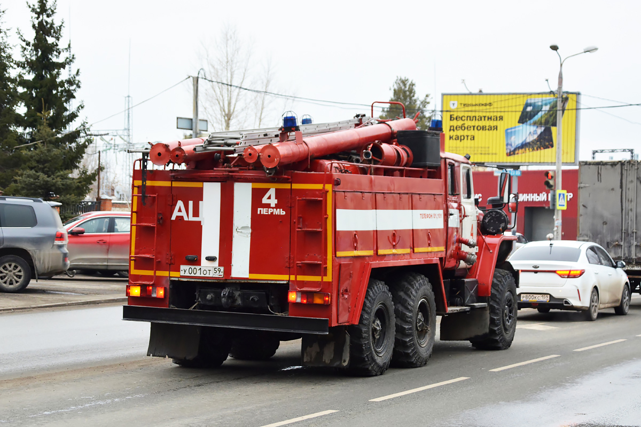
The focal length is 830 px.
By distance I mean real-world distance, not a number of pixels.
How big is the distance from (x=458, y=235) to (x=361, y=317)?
9.97 ft

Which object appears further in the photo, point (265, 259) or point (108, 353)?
point (108, 353)

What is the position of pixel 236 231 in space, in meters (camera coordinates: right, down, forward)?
(-0.91, 0.20, 8.91)

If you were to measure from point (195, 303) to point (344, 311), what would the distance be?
1805 millimetres

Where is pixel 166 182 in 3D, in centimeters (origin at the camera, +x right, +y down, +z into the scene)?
(-171, -34, 916)

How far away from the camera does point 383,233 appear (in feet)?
31.1

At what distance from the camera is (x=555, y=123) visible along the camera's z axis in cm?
4681

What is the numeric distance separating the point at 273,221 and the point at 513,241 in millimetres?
5377

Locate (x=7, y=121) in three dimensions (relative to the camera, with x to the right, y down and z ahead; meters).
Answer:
(-14.14, -4.13, 37.31)

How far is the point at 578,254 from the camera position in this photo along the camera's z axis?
17.1 m

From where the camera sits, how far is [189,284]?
938 cm

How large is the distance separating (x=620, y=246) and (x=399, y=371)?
12620mm

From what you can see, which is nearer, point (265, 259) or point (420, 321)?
point (265, 259)

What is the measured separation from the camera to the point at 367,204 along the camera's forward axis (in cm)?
916

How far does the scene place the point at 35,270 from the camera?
716 inches

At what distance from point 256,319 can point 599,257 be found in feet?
37.2

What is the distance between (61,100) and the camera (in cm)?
3897

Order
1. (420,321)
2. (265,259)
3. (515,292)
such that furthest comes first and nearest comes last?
1. (515,292)
2. (420,321)
3. (265,259)

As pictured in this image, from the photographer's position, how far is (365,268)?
908cm

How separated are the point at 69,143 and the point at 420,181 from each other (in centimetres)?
3210

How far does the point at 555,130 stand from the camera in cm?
4681

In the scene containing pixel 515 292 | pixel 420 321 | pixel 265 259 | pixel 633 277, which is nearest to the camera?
pixel 265 259
